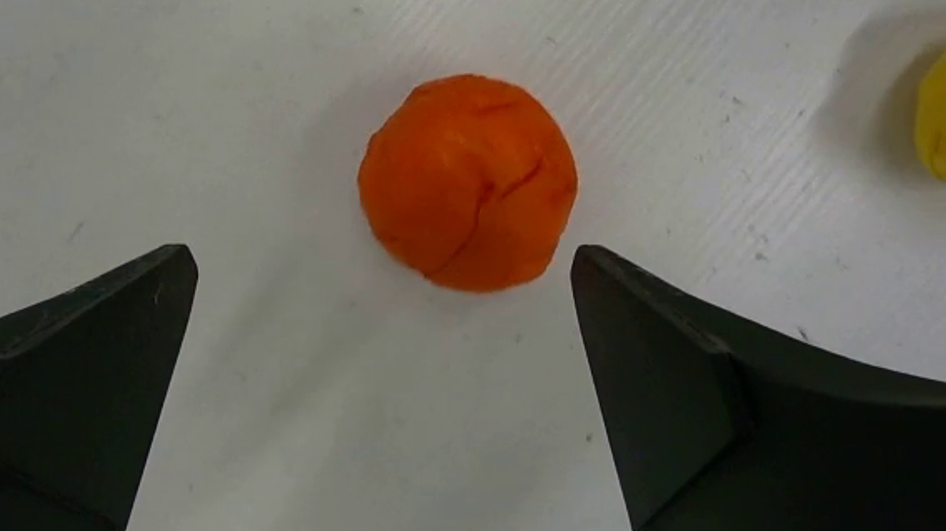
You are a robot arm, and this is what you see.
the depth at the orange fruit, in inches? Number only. 6.9
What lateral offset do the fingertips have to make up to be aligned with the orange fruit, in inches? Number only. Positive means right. +0.9
